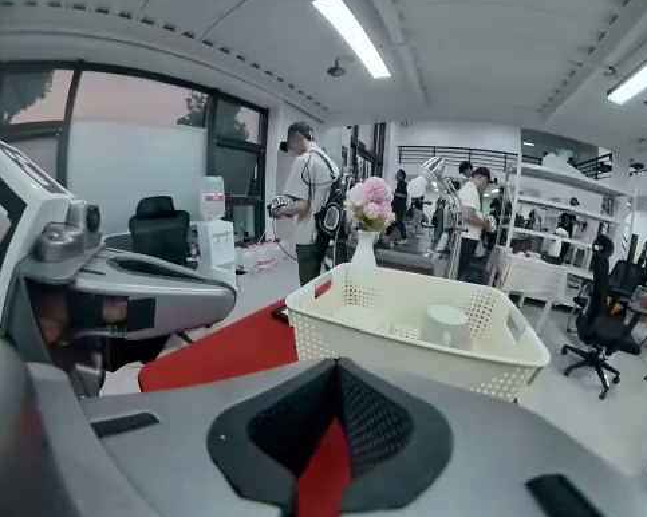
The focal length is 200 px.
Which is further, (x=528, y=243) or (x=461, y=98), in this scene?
(x=461, y=98)

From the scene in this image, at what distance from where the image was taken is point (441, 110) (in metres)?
2.433

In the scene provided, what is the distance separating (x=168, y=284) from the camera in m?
0.107

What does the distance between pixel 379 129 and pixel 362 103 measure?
7.243 feet

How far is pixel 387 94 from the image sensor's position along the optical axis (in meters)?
2.554

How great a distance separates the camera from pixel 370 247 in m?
0.638

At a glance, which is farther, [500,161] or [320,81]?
[500,161]

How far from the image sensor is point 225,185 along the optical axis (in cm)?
267.0

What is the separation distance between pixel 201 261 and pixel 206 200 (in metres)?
0.710

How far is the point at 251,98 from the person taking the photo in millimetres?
2489

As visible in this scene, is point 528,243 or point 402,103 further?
point 402,103

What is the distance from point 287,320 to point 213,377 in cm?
21.0

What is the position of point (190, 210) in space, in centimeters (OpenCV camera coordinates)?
(-169.6, -60.5, 234.0)

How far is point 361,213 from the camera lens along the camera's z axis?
547mm

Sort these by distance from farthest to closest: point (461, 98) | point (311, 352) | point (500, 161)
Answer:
1. point (500, 161)
2. point (461, 98)
3. point (311, 352)

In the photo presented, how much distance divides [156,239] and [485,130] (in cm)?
615.6

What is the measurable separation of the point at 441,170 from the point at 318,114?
375.0 centimetres

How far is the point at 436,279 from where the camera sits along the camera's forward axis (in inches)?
15.40

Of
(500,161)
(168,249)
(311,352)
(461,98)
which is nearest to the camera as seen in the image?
(311,352)

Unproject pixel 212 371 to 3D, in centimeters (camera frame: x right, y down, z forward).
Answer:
(-19.9, 19.7, 30.9)

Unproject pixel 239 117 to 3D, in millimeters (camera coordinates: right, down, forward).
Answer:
(-1280, -2085, 2574)

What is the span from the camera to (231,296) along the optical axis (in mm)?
143

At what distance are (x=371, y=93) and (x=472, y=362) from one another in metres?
3.685
